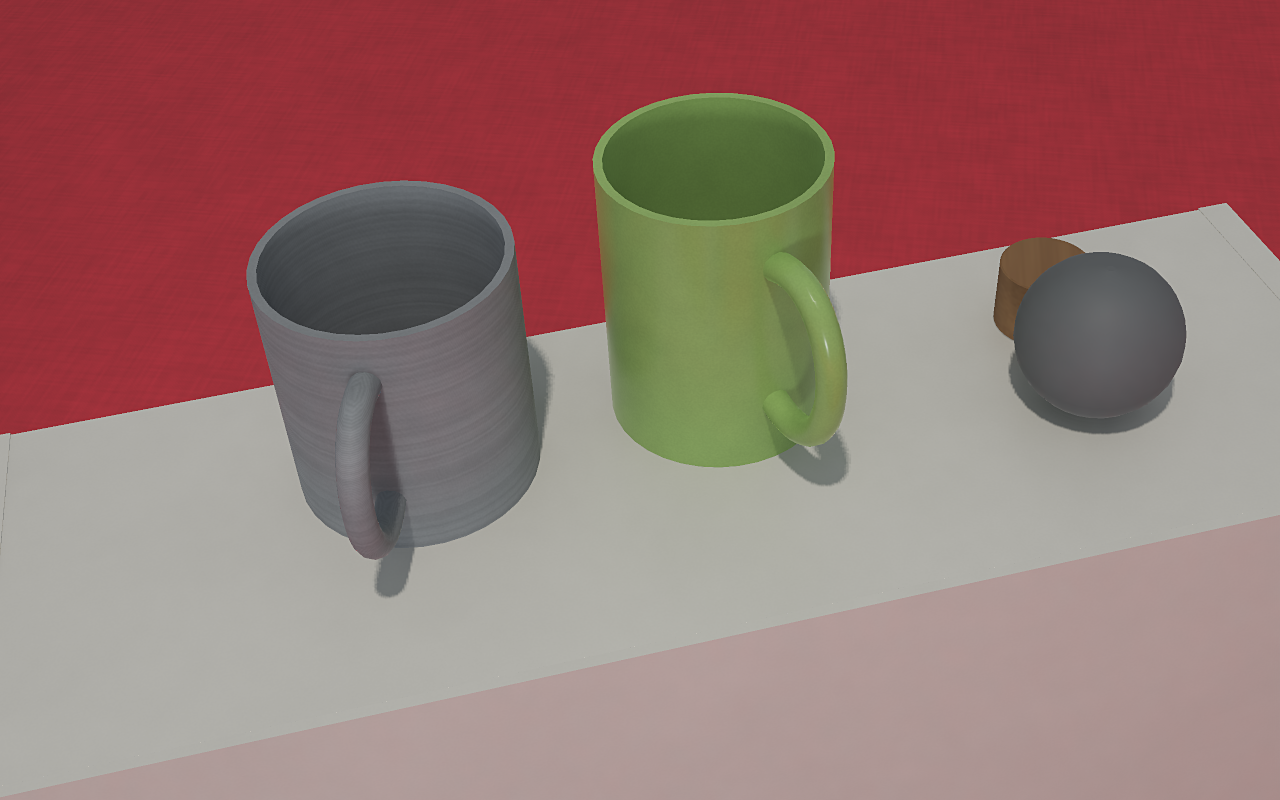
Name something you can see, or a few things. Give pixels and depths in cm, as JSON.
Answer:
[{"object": "mug", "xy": [402, 381], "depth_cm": 47.8}]

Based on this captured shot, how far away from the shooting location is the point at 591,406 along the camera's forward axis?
573 millimetres

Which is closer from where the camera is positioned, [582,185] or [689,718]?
[689,718]

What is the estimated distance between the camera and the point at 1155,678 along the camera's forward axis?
0.56m

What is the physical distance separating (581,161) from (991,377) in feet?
2.99

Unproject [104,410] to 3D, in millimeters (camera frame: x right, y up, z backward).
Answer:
(-409, -8, -1217)

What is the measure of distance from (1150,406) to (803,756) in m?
0.17

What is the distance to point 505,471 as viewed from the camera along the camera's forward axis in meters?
0.53

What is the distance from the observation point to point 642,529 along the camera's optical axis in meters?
0.53

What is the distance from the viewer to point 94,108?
155.6 centimetres

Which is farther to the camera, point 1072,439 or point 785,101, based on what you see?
point 785,101

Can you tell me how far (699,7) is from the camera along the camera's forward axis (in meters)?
1.65

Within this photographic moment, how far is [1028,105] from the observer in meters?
1.48

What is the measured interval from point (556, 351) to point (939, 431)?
5.71 inches

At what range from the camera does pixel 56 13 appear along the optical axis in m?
1.71

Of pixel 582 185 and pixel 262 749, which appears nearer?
pixel 262 749

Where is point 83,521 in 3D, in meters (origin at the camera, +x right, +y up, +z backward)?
(-0.189, -0.041, -0.542)

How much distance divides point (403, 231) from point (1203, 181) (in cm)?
101.4
